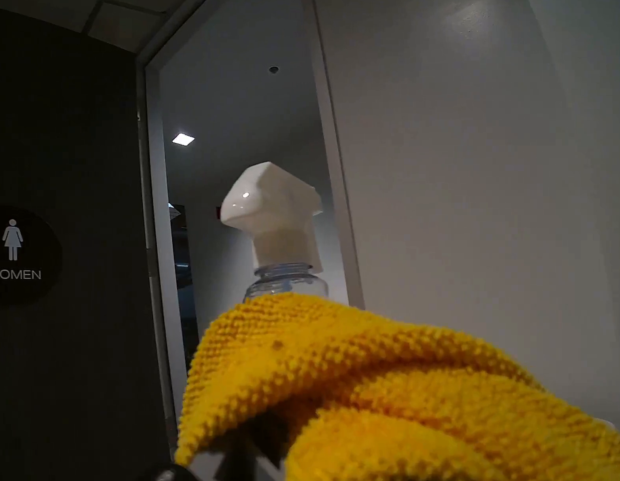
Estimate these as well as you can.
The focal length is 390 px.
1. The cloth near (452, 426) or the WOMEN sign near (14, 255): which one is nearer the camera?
The cloth
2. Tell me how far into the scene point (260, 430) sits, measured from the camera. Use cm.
8.2 centimeters
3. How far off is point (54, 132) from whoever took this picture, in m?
1.232 meters
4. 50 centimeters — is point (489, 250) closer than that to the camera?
No
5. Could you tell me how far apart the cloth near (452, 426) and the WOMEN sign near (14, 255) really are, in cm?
131.6 centimeters
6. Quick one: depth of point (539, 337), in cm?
56.0 centimeters
